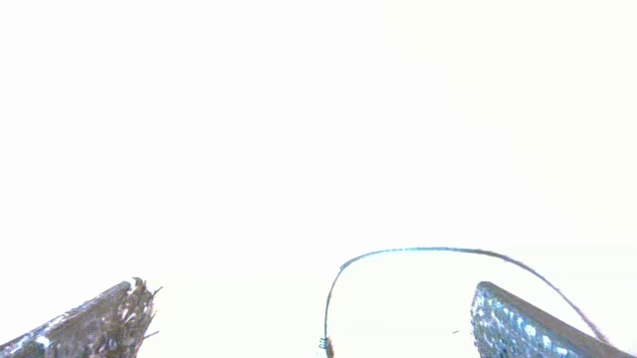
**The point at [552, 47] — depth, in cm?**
21 cm

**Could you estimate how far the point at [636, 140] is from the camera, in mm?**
184 mm

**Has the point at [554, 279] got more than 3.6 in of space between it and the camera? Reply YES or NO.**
YES

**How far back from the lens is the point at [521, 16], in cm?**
23 cm

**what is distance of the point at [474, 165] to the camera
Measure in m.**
0.24 m

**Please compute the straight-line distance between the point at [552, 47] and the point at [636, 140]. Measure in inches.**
3 in

